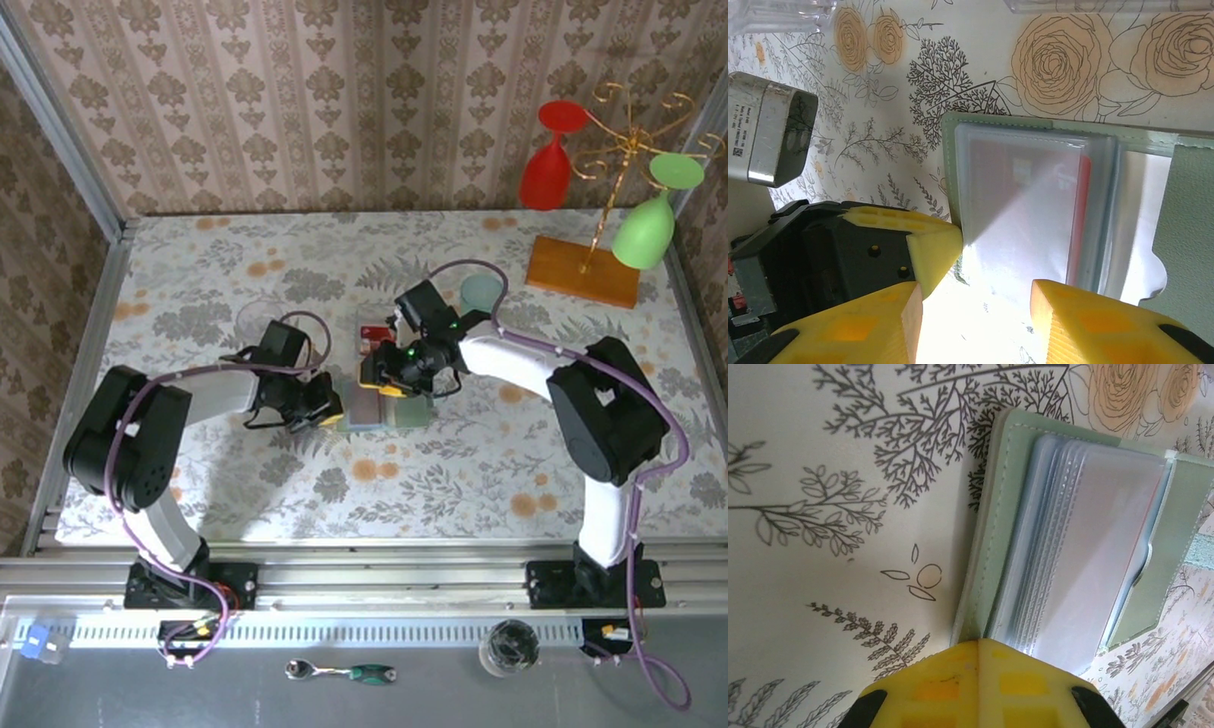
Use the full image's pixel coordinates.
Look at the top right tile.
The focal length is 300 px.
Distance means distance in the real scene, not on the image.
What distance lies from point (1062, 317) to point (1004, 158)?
7.3 cm

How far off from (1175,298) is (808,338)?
0.114 m

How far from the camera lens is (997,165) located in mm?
130

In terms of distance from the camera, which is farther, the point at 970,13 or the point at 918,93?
the point at 918,93

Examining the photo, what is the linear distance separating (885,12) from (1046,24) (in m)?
0.100

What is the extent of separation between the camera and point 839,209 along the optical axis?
156mm

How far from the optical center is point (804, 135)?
0.446 ft

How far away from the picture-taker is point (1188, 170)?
0.303 feet

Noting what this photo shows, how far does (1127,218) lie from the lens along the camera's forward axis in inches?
4.19

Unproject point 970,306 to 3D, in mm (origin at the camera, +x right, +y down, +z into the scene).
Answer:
(-2, 82, 195)

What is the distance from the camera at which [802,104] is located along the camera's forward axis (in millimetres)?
129

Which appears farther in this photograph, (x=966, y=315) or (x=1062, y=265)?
(x=966, y=315)

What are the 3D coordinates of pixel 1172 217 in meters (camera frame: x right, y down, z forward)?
(0.066, 0.012, 0.097)

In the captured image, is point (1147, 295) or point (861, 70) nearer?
point (1147, 295)

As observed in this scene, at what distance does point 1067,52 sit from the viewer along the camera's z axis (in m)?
0.110

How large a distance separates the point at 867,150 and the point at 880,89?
0.052 meters

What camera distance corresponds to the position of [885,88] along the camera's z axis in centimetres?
18.6
